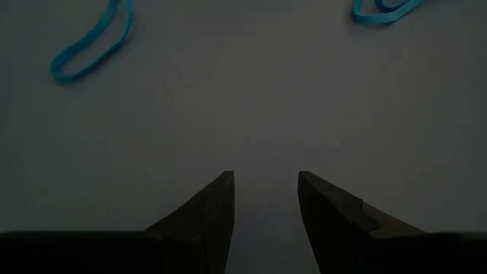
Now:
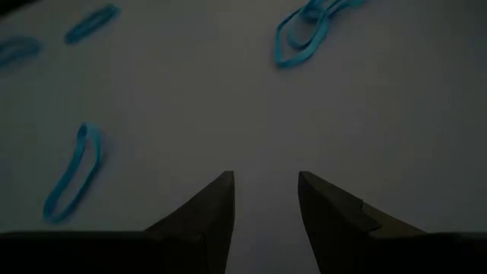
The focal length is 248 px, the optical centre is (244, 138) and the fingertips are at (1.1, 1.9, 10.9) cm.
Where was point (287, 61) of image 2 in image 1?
[366, 16]
